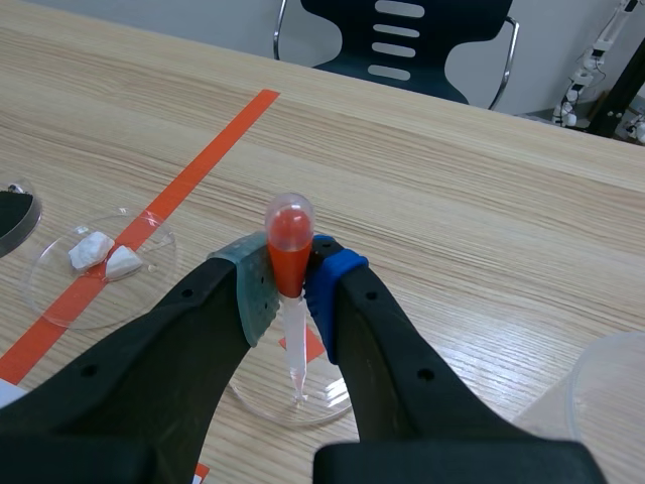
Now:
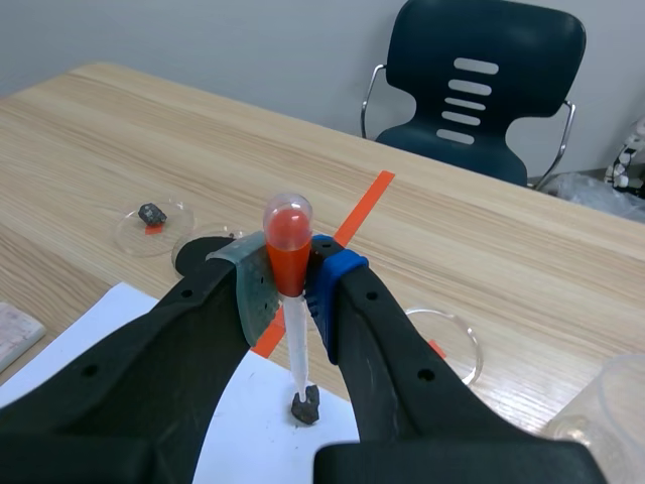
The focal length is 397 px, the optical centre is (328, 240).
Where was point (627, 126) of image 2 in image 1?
[573, 60]
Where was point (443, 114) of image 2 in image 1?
[374, 46]
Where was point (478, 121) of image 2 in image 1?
[413, 52]
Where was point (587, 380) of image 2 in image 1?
[541, 365]
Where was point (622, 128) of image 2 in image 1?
[568, 63]
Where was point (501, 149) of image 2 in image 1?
[441, 85]
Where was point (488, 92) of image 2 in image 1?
[421, 13]
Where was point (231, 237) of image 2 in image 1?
[14, 190]
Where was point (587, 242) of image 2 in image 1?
[536, 165]
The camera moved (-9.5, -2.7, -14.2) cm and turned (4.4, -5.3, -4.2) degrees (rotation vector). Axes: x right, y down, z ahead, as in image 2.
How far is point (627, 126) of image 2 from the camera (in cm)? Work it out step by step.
In image 1: (573, 60)
Lens distortion: small
Without the rotation = (573, 60) rotated by (-4.4, 5.3, 4.2) degrees = (630, 105)
Disparity in y = 105 − 126 = -21 px
Pixels from centre = 105 − 240 = -135 px
Depth = (focal length × move down − pixels from centre × move ahead) ÷ disparity = (397 × (-2.7) − (-135) × (-14.2)) ÷ (-21) = (-1071.9 − 1917) ÷ (-21) = -2988.9 ÷ (-21) = 142.3 cm
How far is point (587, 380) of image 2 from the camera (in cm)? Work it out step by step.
In image 1: (541, 365)
Lens distortion: small
Without the rotation = (541, 365) rotated by (-4.4, 5.3, 4.2) degrees = (586, 426)
Disparity in y = 426 − 380 = 46 px
Pixels from centre = 426 − 240 = 186 px
Depth = (focal length × move down − pixels from centre × move ahead) ÷ disparity = (397 × (-2.7) − 186 × (-14.2)) ÷ 46 = (-1071.9 − (-2641.2)) ÷ 46 = 1569.3 ÷ 46 = 34.1 cm
